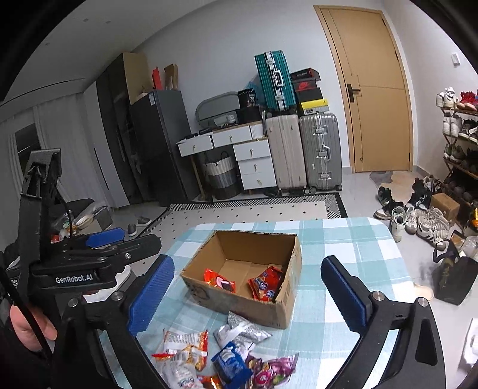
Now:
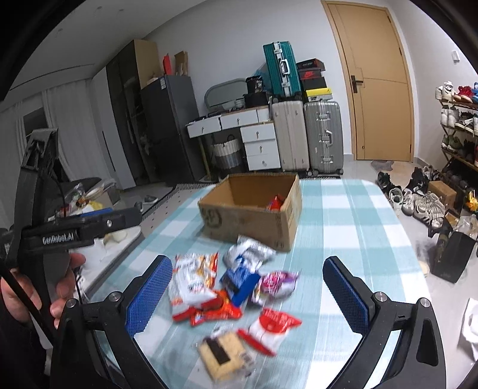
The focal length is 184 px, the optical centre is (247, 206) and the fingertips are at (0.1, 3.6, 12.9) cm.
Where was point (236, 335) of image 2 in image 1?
out of view
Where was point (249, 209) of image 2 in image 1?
[241, 297]
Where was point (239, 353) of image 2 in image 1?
out of view
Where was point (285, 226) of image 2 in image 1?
[281, 313]
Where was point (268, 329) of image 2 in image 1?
out of view
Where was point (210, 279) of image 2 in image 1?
[201, 360]
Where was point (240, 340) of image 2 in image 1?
out of view
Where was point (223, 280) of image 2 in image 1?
[214, 366]
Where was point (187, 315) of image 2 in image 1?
out of view
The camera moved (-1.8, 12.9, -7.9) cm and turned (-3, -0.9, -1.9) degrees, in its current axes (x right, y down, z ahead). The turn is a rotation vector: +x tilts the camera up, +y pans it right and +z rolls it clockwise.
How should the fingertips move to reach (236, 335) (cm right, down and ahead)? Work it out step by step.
Match in image 1: out of view, so can't triangulate
Depth ~ 23.3 cm
Right of the camera ~ -1.7 cm
Down from the camera ~ 19.9 cm
From the fingertips = (right, down, depth) - fingertips = (-1.7, 19.9, 23.3) - (0.1, 3.6, 12.9) = (-1.8, 16.3, 10.4) cm
Between the fingers? no
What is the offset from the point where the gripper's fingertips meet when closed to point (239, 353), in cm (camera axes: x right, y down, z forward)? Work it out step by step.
Match in image 1: out of view, so can't triangulate
Depth ~ 20.1 cm
Right of the camera ~ -1.2 cm
Down from the camera ~ 21.1 cm
From the fingertips = (right, down, depth) - fingertips = (-1.2, 21.1, 20.1) - (0.1, 3.6, 12.9) = (-1.3, 17.5, 7.2) cm
Between the fingers? no
